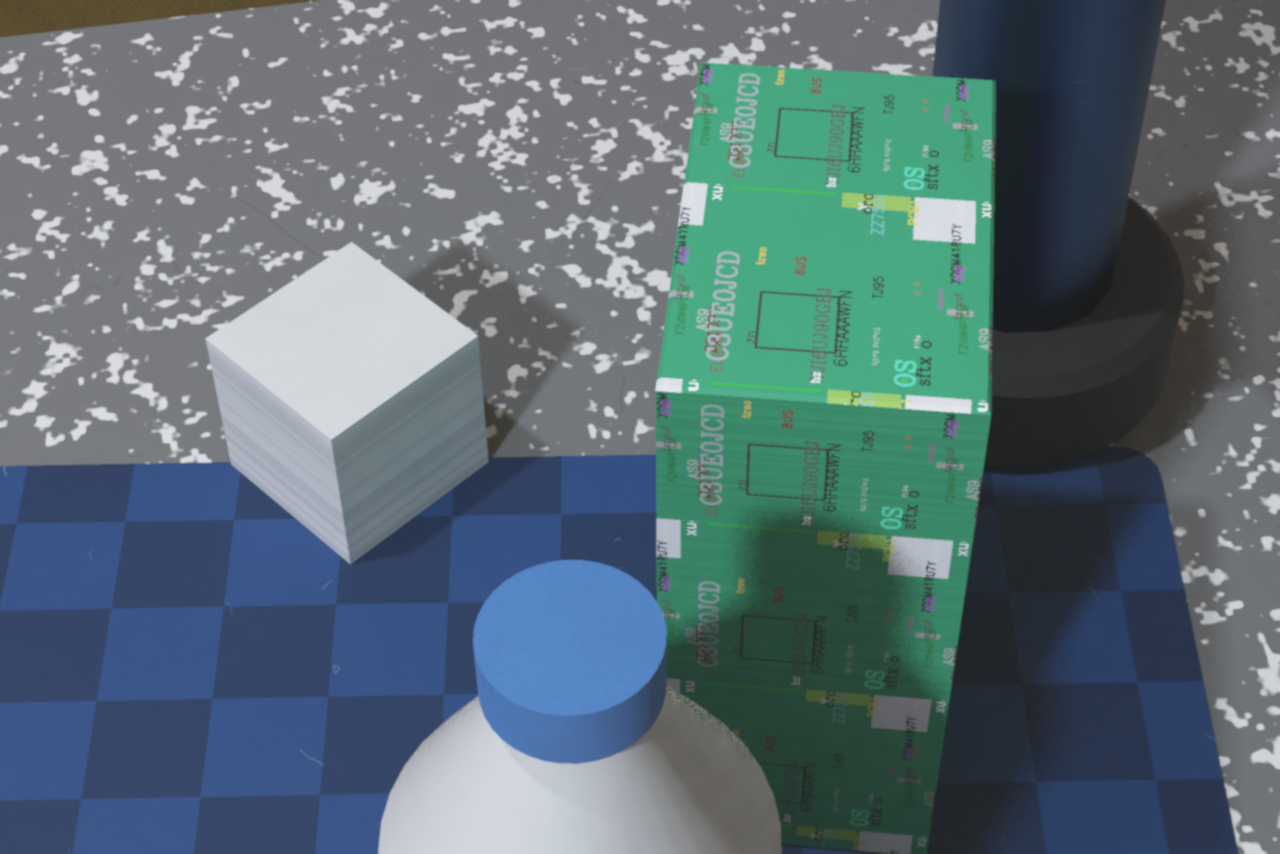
**Question:** What's the depth of the cube located at x=350, y=400 in this frame? No need to be exact. Spell it out.
**Answer:** Six hundred seven millimetres.

**Question:** Depth-wise, the spot at pixel x=325, y=464 or the box located at x=827, y=430: which comes first?
**Answer:** The box located at x=827, y=430.

**Question:** I'd like the distance from the camera to the spot at pixel x=1123, y=60. No need to be exact. Spell it out.
**Answer:** Five hundred seventy-seven millimetres.

**Question:** The spot at pixel x=459, y=164 is it farther from camera than the spot at pixel x=1023, y=188? (Y/N)
**Answer:** Y.

**Question:** The spot at pixel x=184, y=517 is less than 360 millimetres from camera, true? (Y/N)
**Answer:** N.

